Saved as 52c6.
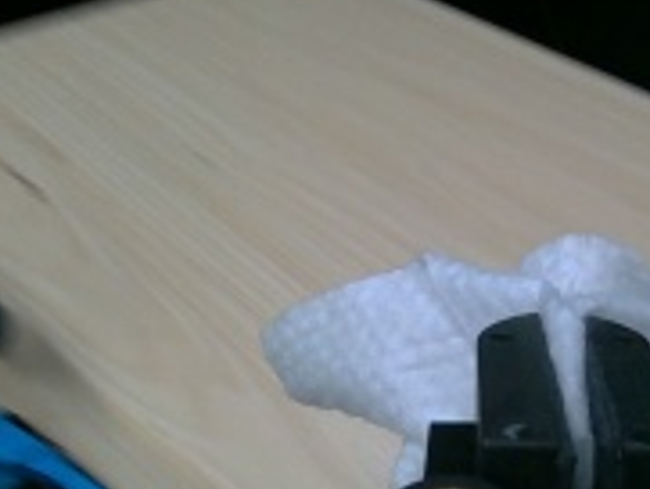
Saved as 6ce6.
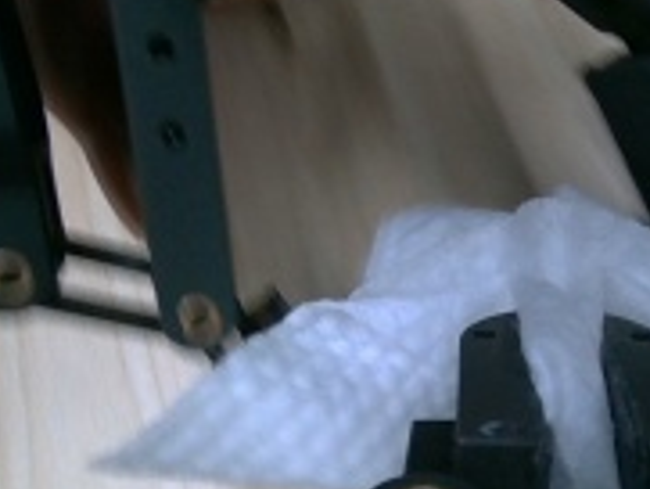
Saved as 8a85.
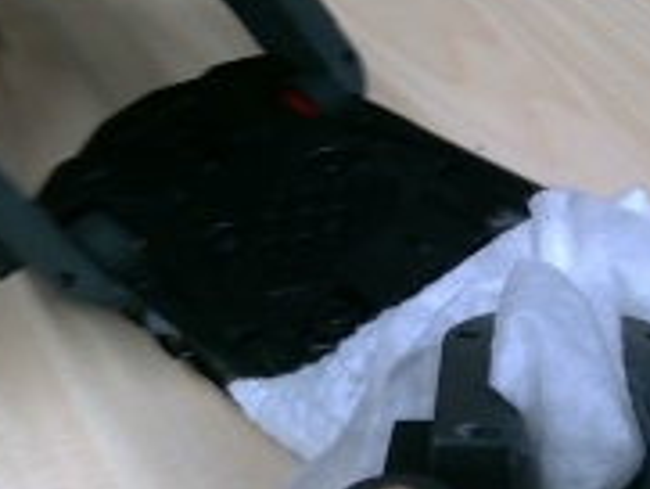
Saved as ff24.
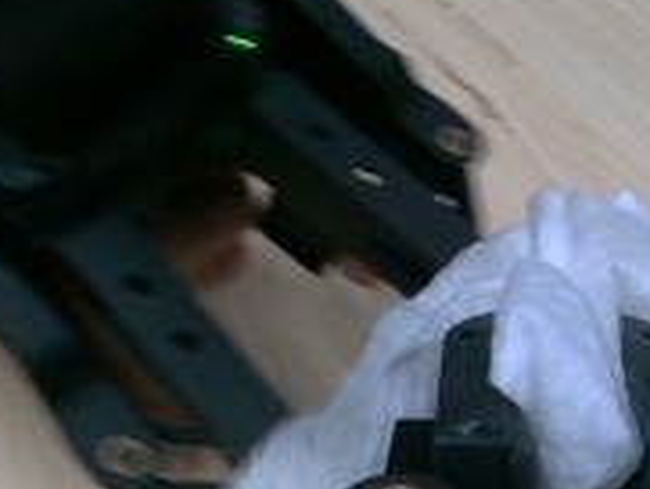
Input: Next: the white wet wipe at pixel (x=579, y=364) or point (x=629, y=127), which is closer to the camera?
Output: the white wet wipe at pixel (x=579, y=364)
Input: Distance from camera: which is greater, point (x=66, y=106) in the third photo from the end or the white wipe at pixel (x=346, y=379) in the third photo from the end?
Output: point (x=66, y=106) in the third photo from the end
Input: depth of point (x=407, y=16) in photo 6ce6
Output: 0.192 m
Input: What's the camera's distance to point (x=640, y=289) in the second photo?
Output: 0.086 m
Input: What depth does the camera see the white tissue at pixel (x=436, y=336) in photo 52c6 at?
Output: 0.095 m
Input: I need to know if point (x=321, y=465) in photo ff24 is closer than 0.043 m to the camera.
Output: no
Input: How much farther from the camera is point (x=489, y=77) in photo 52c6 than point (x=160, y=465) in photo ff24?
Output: 0.415 m
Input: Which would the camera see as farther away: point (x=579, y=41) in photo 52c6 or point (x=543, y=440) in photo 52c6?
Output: point (x=579, y=41) in photo 52c6
